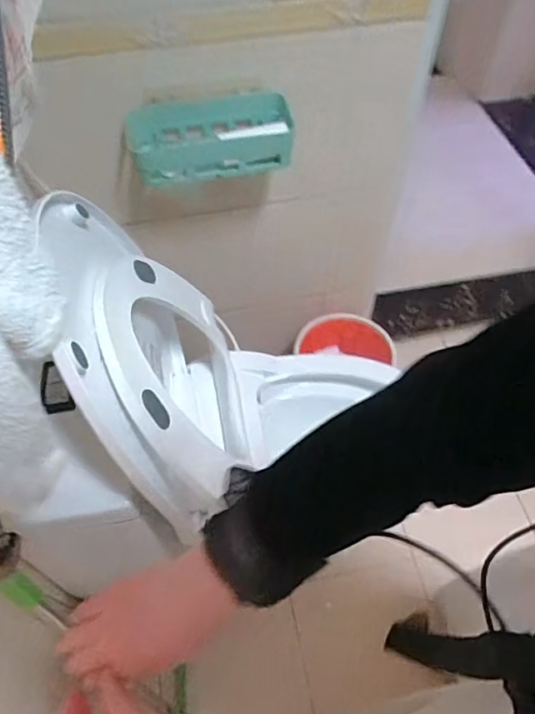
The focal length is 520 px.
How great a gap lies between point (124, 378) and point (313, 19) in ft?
1.924

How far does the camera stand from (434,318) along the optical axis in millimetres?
1601

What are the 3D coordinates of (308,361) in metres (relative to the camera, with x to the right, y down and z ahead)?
(0.083, 0.010, 1.041)

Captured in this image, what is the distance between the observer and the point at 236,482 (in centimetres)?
38.9

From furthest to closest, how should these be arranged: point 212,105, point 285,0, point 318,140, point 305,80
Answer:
point 318,140 > point 305,80 > point 212,105 > point 285,0

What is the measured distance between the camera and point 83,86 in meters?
0.765

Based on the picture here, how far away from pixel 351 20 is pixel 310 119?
27.1 cm

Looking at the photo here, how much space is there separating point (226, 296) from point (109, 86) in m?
0.529

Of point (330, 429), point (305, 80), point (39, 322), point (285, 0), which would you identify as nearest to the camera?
point (39, 322)

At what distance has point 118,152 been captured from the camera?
856 millimetres

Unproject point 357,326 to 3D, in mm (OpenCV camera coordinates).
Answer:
(222, -76, 1286)

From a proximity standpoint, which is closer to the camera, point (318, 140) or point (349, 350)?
point (318, 140)

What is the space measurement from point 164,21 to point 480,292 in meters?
1.279

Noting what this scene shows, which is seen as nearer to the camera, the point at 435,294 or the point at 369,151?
the point at 369,151

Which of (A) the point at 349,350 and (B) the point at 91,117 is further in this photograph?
(A) the point at 349,350

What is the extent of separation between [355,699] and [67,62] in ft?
3.438

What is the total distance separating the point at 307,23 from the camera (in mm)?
755

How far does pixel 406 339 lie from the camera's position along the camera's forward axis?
1533mm

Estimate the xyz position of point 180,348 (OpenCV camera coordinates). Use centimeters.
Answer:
(-15.7, -1.5, 93.1)

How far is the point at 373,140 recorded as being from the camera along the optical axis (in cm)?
128.0

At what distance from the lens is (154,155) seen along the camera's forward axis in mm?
754

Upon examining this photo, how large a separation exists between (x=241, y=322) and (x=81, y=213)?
2.352 ft

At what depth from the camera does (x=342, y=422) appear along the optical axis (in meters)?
0.365
